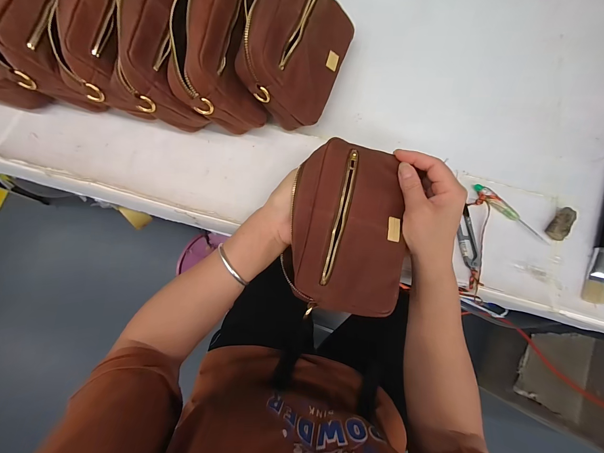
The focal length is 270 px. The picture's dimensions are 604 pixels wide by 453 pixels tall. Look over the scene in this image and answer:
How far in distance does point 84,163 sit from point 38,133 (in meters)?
0.088

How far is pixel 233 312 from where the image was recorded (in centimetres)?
53.7

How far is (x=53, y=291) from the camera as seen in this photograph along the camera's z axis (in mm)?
1474

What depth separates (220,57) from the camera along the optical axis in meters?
0.309

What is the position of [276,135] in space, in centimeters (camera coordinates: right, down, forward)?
(-3.8, -13.5, 39.8)

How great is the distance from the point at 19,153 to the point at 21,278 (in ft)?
4.662

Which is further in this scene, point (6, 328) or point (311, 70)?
point (6, 328)

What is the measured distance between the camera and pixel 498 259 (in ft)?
1.178

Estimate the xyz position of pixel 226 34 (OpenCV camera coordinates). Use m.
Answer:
(-0.088, -0.223, 0.315)

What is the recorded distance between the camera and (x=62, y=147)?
1.251 feet

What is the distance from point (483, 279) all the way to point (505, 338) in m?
0.962

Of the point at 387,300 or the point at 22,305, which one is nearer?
the point at 387,300

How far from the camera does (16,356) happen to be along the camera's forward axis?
137.5cm

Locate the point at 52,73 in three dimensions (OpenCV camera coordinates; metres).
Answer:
(-0.301, -0.184, 0.326)

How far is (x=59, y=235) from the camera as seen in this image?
1.372m

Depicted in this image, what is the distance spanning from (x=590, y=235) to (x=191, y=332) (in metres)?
0.541

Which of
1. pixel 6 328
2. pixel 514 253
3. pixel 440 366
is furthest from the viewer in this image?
pixel 6 328

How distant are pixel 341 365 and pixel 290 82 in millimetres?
432

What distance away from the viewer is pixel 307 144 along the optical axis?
0.389m

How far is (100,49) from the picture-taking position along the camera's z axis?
0.314 meters

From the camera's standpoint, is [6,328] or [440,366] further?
[6,328]

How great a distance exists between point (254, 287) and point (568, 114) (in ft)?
2.010

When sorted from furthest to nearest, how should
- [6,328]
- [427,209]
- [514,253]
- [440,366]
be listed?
[6,328] > [514,253] > [440,366] > [427,209]
